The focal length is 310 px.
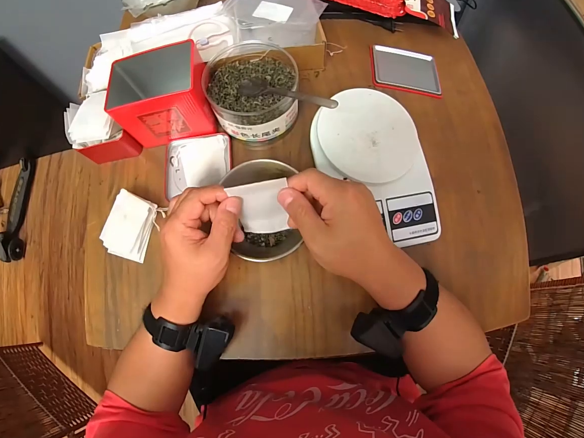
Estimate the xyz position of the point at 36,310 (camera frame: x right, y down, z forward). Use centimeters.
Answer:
(-117.5, 44.5, 103.4)

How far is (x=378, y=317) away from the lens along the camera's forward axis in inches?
11.62

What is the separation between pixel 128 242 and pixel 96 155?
6.72 inches

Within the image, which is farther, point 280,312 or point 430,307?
point 280,312

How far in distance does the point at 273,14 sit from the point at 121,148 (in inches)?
11.93

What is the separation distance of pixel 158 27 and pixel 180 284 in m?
0.400

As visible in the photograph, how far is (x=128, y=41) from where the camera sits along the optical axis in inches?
15.36

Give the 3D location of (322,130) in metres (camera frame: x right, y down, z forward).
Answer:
(0.041, -0.113, 0.387)

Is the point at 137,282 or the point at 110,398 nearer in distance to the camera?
the point at 110,398

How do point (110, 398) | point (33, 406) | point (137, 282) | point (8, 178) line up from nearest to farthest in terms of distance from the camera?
point (110, 398) < point (137, 282) < point (33, 406) < point (8, 178)

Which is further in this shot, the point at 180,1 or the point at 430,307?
the point at 180,1

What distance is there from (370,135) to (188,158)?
25.1 cm

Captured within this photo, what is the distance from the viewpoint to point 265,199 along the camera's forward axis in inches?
12.33

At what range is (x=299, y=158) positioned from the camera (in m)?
0.418

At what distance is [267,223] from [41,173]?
4.965ft

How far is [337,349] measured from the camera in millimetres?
366

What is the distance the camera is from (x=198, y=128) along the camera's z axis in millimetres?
401

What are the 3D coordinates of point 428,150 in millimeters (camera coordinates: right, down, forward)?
(204, -98, 415)

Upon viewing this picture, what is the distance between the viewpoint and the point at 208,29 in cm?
37.9

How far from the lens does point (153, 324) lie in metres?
0.300

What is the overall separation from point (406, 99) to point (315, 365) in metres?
0.450

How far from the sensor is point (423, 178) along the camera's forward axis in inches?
15.16

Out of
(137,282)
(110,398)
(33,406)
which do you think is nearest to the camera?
(110,398)
